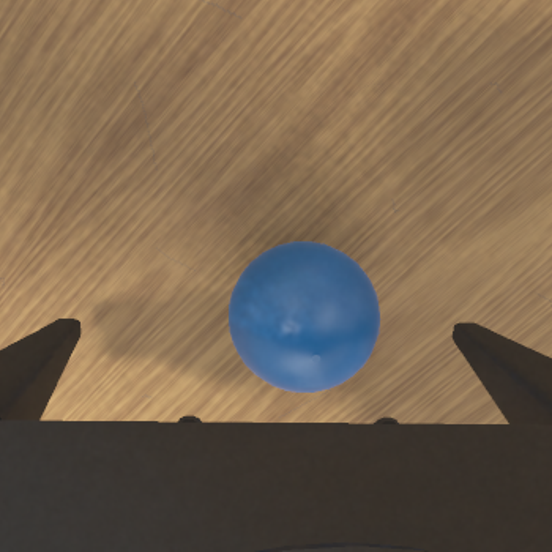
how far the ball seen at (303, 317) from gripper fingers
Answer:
0.027 metres
